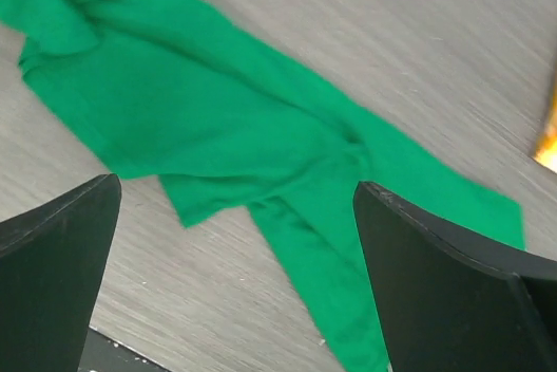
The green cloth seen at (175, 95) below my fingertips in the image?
No.
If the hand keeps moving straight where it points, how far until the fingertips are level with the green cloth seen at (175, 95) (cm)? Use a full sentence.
To be level with the green cloth seen at (175, 95), the gripper must still advance 19.5 cm.
